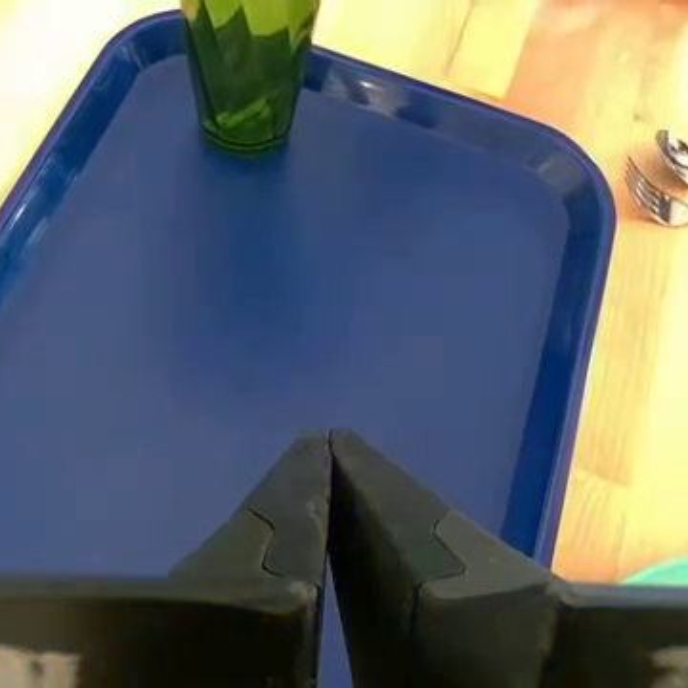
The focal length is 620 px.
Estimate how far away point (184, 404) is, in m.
0.352
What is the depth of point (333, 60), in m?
0.425
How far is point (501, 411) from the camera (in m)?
0.366
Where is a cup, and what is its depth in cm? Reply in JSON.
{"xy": [251, 73], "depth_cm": 35.5}
